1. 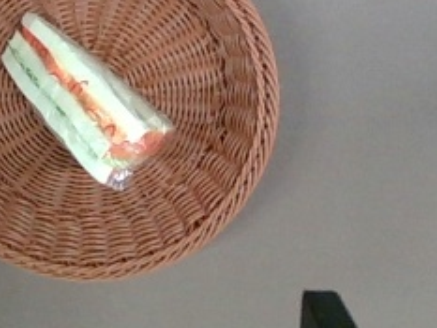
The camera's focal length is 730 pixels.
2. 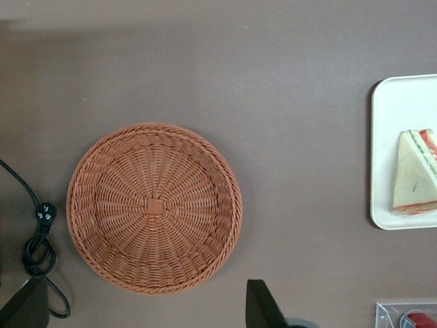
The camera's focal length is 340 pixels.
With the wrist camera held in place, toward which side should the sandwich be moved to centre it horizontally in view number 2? left
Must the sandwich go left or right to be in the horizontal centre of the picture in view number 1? right
